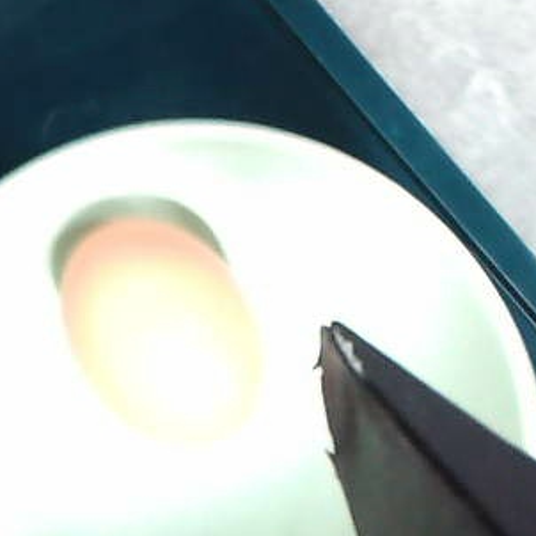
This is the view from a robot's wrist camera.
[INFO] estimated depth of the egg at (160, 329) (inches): 7.5
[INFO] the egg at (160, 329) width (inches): 1.7
